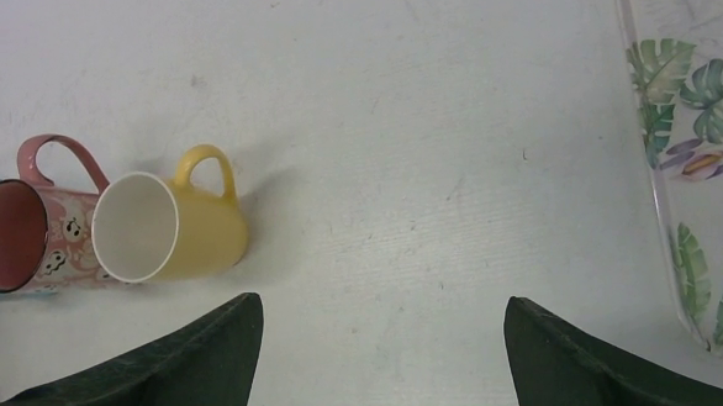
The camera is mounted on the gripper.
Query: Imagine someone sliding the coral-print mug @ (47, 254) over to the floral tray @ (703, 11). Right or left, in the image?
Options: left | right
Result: right
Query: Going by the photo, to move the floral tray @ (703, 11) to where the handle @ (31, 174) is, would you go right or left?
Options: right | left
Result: left
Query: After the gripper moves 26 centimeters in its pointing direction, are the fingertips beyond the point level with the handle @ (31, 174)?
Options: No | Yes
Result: Yes
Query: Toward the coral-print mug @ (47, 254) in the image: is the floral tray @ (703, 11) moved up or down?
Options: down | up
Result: down
